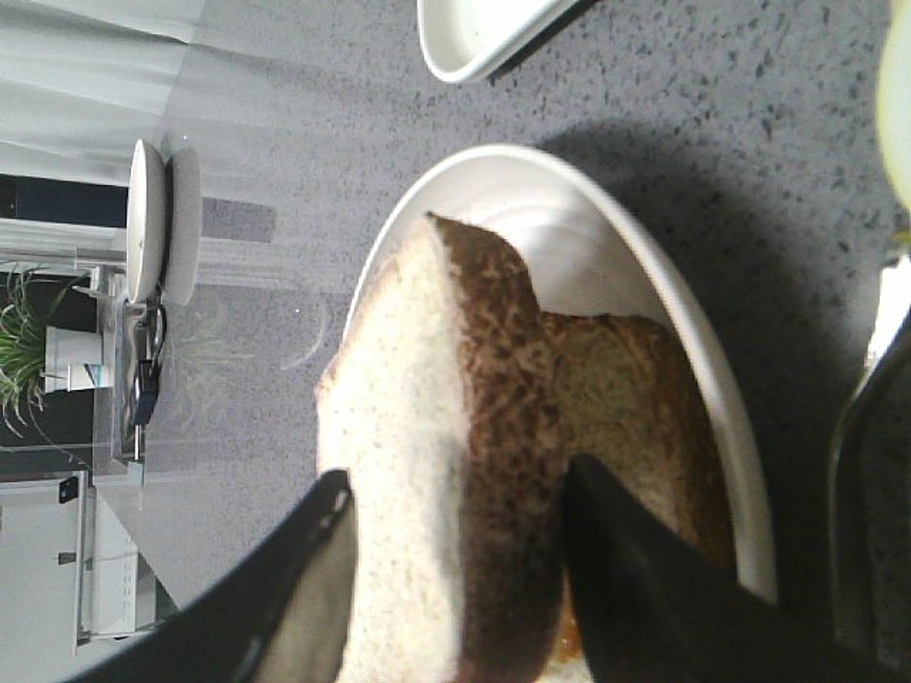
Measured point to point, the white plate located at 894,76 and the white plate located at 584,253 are 8cm apart.
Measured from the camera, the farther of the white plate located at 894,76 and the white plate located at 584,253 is the white plate located at 584,253.
